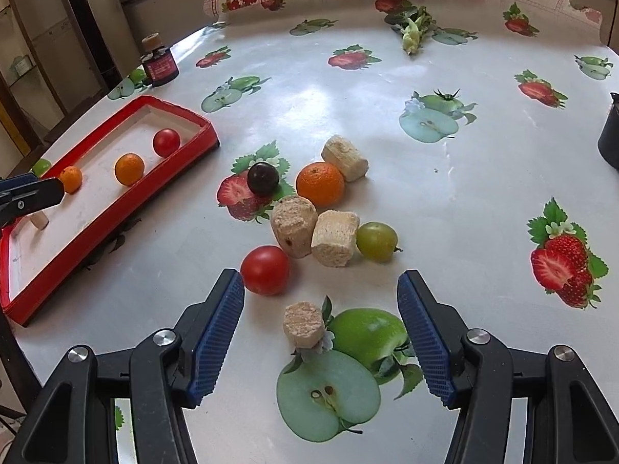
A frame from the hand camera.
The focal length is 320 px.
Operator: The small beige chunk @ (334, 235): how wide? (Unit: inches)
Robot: ~1 in
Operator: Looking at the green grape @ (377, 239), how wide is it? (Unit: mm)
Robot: ~28 mm
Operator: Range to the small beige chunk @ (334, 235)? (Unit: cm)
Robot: ~20 cm
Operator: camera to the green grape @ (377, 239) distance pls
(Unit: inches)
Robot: ~8 in
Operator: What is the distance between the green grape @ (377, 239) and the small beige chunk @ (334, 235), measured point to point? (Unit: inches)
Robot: ~1 in
